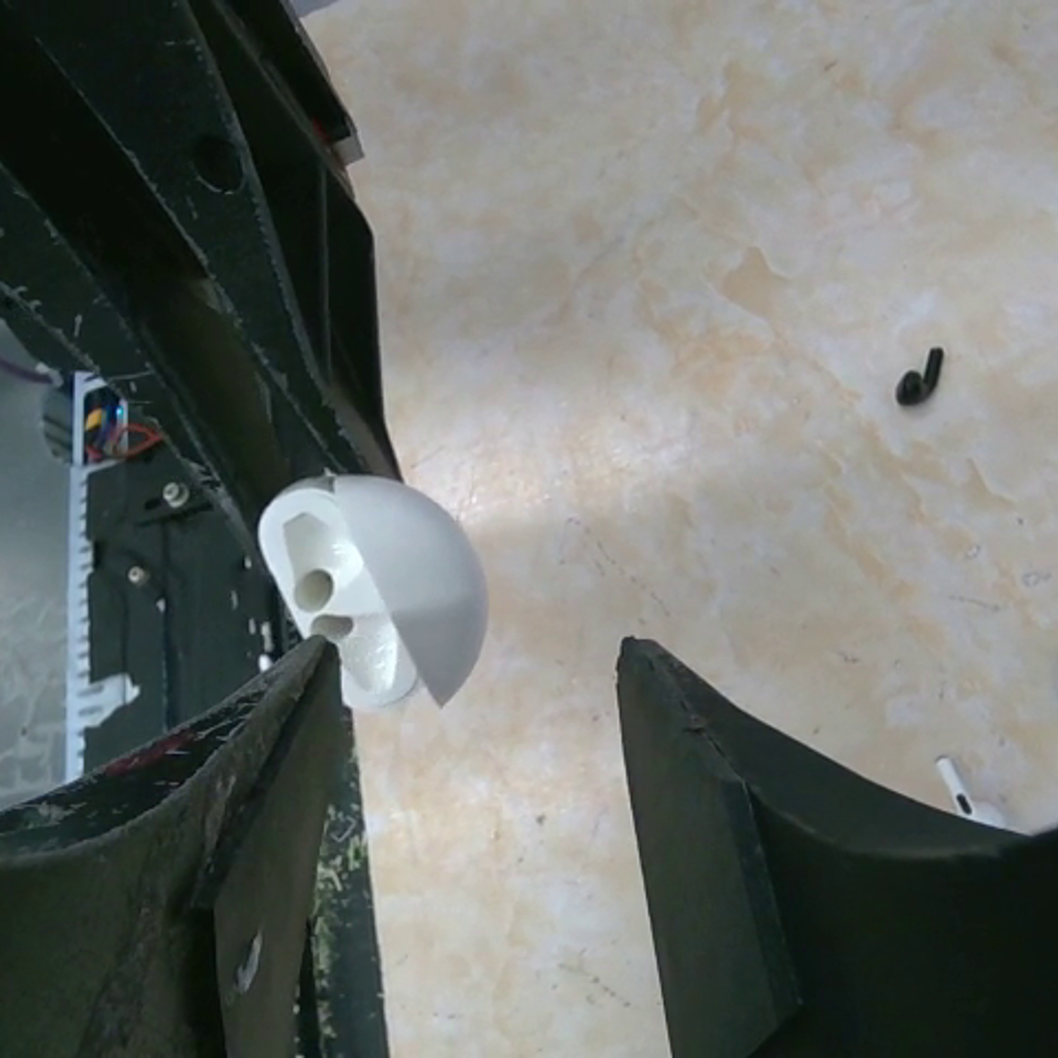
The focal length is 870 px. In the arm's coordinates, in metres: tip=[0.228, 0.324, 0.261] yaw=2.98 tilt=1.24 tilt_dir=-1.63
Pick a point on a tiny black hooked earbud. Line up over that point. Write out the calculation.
Tiny black hooked earbud: pixel (915, 386)
Going straight down, the gripper lands at: (650, 773)
Offset right in the image ≈ 0.128 m
Offset up in the image ≈ 0.163 m
Image right, in the arm's axes = (cos(yaw), sin(yaw)) = (cos(2.98), sin(2.98)) = (-0.987, 0.161)
Image up, in the arm's axes = (-sin(yaw), cos(yaw)) = (-0.161, -0.987)
Move = offset right × image right + offset up × image up = 0.128 × (-0.987, 0.161) + 0.163 × (-0.161, -0.987) = (-0.153, -0.140) m
New position = tip + move = (0.228, 0.324) + (-0.153, -0.140) = (0.075, 0.184) m
Length of the move = √((-0.153)² + (-0.140)²) = 0.207 m
Lined up already (within 0.02 m)? 0.207 ≥ 0.02, so no
